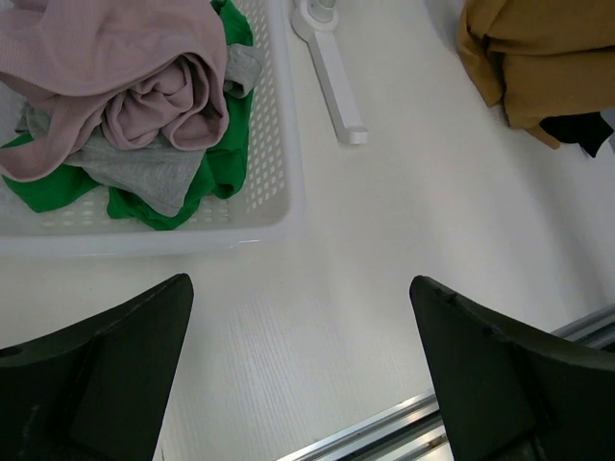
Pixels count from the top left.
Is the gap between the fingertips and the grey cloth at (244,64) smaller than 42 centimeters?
yep
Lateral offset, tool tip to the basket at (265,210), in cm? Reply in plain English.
For the basket at (265,210): 3.8 centimeters left.
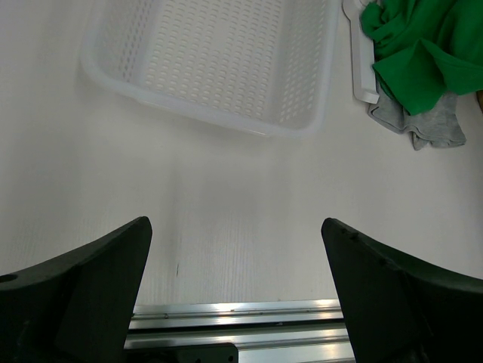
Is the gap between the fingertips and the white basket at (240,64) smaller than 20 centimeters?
nope
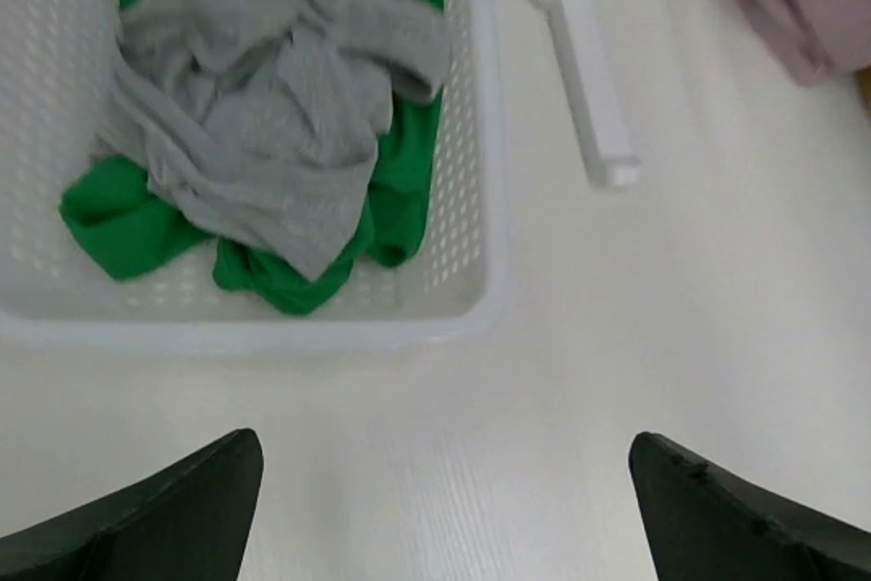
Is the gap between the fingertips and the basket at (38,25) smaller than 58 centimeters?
yep
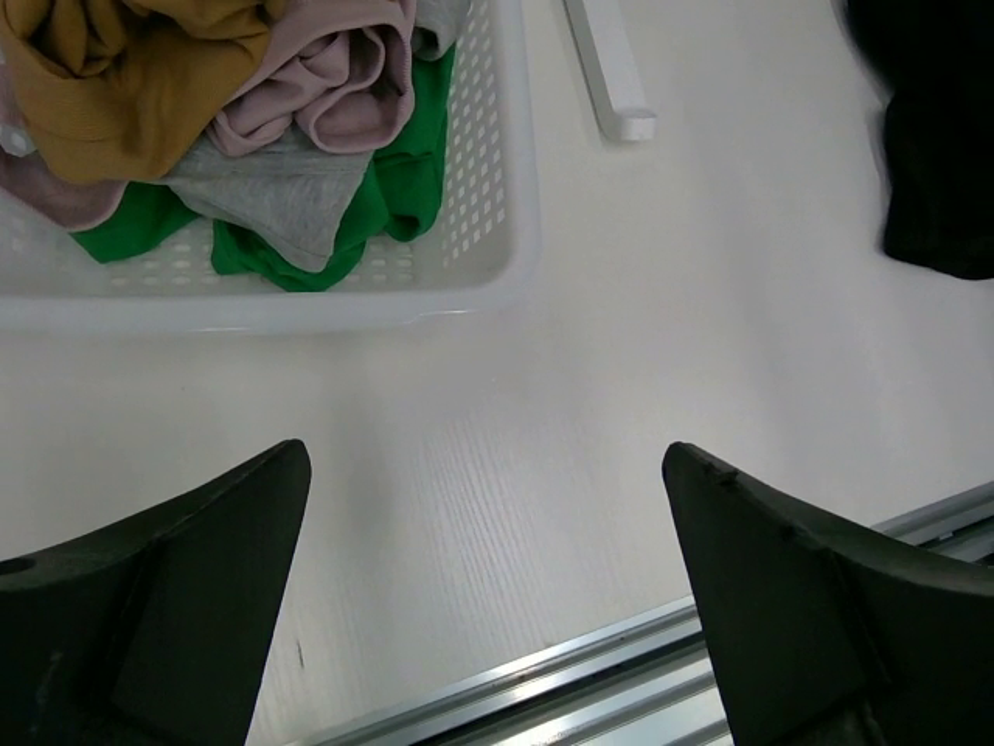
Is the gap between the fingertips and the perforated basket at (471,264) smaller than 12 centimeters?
nope
